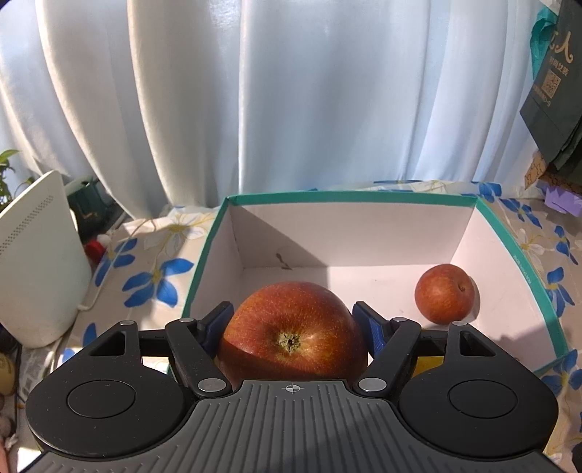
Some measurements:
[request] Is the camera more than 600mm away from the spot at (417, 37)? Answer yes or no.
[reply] No.
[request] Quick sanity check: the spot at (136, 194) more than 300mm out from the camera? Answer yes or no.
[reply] Yes.
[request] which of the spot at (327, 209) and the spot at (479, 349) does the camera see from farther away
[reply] The spot at (327, 209).
